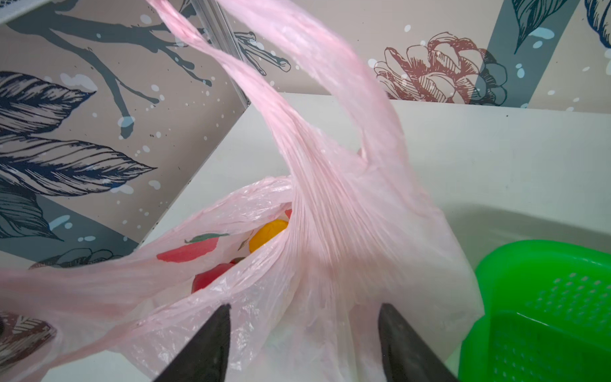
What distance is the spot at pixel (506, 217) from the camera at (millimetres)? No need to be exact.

306

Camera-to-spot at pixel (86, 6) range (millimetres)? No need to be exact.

352

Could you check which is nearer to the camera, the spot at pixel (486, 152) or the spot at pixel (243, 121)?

spot at pixel (486, 152)

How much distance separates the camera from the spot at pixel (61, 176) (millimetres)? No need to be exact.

371

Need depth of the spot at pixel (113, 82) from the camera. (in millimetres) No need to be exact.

402

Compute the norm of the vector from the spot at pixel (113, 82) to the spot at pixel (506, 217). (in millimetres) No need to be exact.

666

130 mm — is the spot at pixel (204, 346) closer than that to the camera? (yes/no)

Yes.

